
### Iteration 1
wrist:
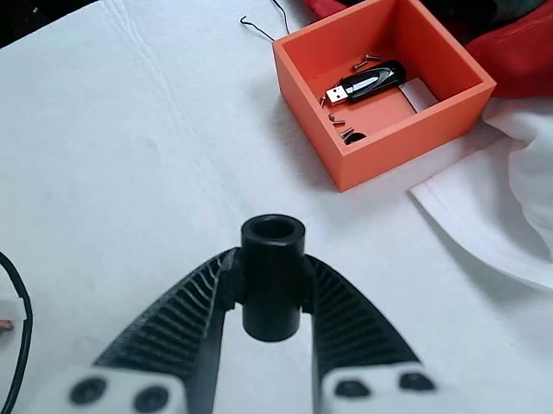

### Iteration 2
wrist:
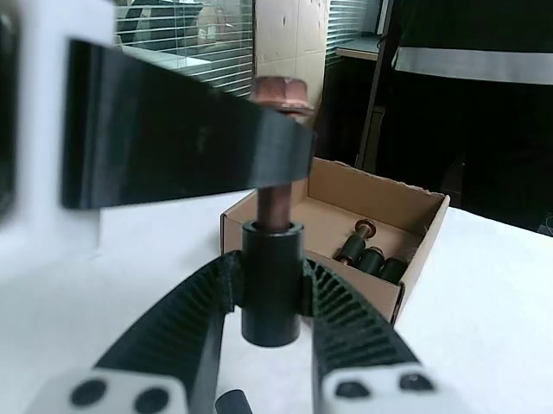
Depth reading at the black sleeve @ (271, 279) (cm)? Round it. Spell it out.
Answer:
Twelve centimetres.
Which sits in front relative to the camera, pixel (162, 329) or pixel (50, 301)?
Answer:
Pixel (162, 329).
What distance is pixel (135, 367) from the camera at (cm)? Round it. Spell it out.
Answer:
Eight centimetres.
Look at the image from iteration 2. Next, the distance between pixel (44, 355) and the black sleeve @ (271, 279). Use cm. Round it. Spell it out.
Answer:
Twenty-one centimetres.
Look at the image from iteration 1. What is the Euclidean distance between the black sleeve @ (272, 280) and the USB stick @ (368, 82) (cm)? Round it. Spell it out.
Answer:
Twenty centimetres.
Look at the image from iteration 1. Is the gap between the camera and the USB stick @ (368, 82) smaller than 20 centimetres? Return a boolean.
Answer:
False
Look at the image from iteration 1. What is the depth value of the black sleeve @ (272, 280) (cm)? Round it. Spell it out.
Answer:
Thirteen centimetres.
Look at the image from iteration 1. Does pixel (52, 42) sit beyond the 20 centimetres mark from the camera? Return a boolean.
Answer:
True
